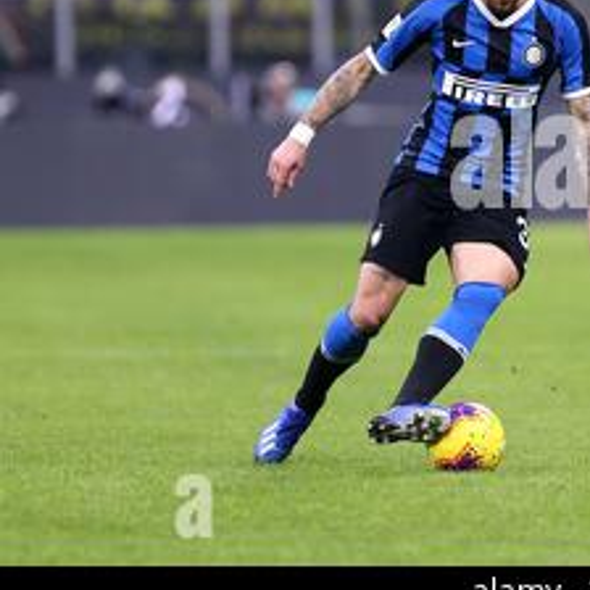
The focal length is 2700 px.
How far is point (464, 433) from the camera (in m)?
9.562
